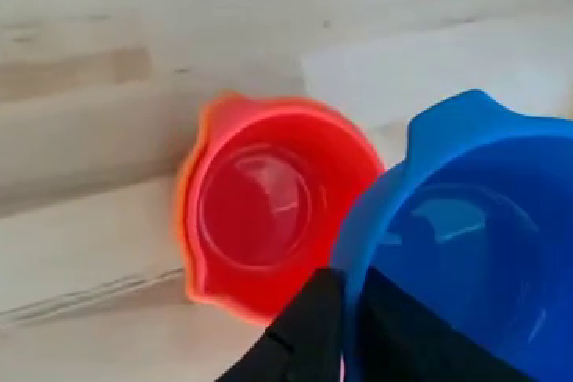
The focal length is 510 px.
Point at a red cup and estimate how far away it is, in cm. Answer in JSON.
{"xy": [281, 166], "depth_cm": 22.9}
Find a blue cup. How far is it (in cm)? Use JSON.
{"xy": [528, 224], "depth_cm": 13.8}
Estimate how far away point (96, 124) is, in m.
0.212
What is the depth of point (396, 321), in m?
0.078
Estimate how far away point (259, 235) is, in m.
0.230
